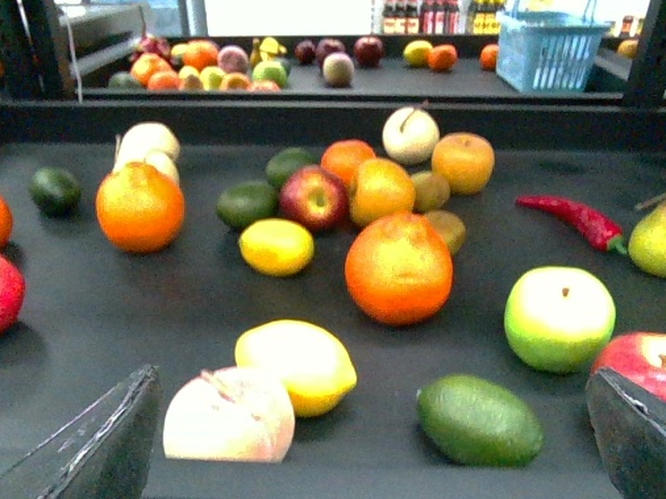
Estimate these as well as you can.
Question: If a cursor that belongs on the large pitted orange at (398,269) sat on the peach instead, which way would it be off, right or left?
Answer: Left

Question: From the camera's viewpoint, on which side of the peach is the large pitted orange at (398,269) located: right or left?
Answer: Right

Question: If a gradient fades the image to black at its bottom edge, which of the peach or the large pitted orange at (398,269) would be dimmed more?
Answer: The peach

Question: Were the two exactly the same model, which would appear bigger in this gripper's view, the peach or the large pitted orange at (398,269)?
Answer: The peach

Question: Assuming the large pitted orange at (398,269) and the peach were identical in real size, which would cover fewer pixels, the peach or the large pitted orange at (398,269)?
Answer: The large pitted orange

